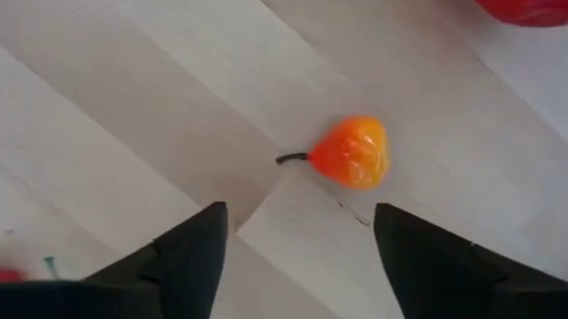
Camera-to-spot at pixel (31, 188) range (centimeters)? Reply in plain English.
I'd say 15.3 cm.
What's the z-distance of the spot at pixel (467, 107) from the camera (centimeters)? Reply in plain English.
About 15.7 cm from the camera.
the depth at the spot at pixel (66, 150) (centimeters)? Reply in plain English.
Looks like 15.1 cm.
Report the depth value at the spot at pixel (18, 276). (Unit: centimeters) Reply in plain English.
Depth: 15.5 cm.
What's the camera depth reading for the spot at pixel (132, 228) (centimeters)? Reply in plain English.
The spot at pixel (132, 228) sits about 15.7 cm away.
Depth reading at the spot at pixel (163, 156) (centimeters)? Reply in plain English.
Looks like 15.3 cm.
